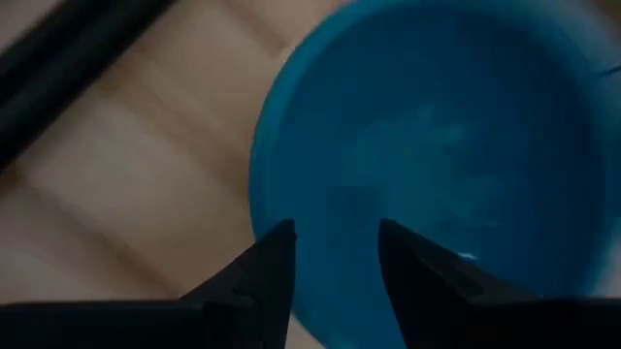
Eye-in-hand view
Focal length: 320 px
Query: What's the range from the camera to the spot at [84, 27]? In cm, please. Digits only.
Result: 13.1
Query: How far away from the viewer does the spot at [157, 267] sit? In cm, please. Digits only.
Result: 15.1
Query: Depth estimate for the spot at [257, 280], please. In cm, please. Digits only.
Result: 6.2
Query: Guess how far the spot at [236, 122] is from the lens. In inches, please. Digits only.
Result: 6.6
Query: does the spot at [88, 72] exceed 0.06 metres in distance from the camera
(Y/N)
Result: Y
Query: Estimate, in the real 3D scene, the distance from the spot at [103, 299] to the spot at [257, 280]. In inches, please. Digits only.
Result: 4.8
